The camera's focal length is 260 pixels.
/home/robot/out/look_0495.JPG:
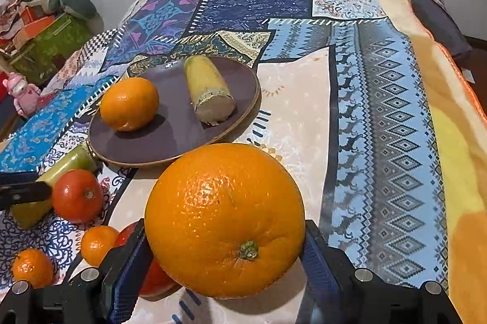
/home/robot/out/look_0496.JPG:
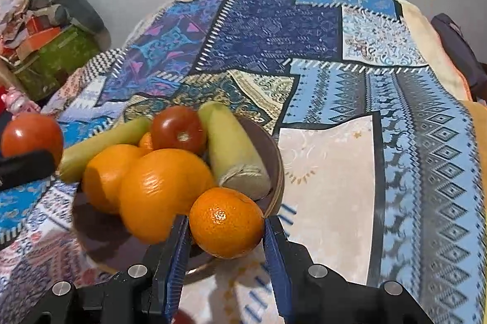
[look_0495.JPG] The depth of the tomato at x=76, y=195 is 0.182 metres.
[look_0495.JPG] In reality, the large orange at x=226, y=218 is 0.066 metres wide.
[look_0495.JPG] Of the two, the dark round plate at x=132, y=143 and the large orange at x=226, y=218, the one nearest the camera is the large orange.
